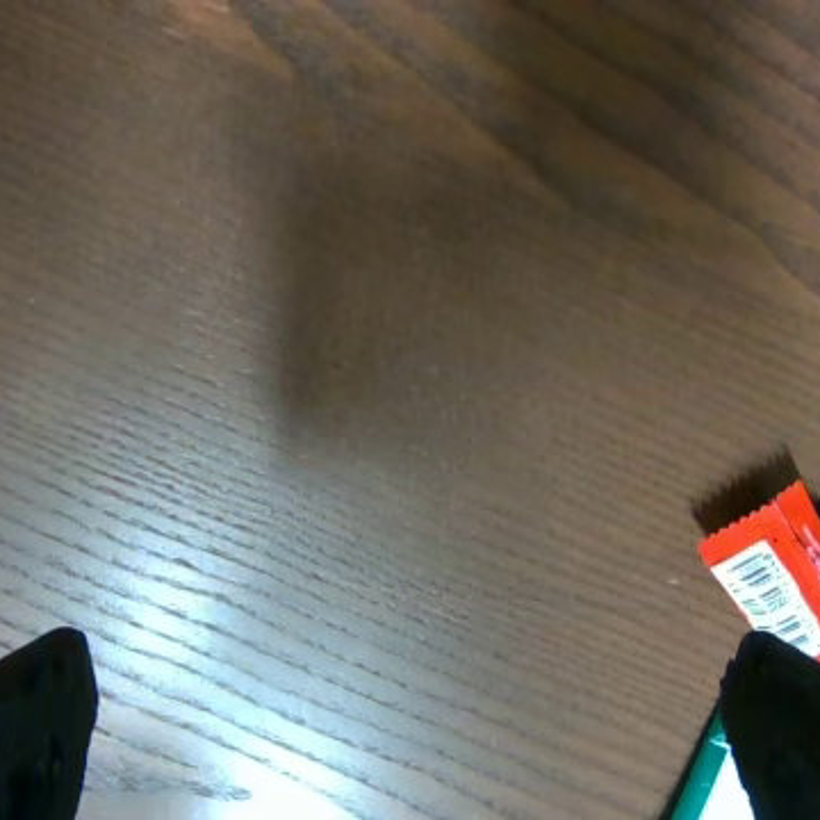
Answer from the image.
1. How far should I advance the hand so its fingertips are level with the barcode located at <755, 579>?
Roughly 83 mm
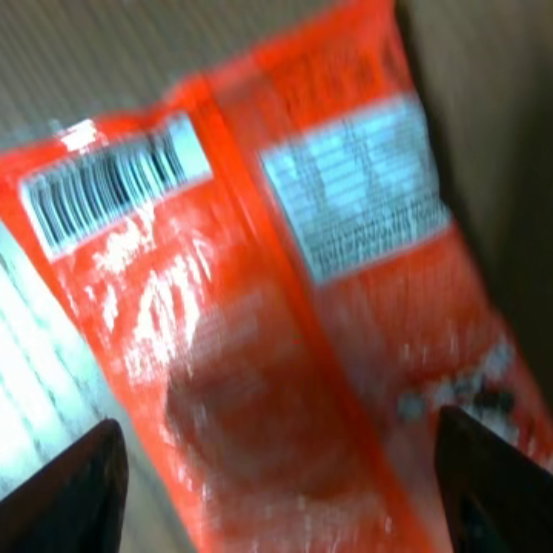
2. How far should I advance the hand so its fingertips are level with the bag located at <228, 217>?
Roughly 32 mm
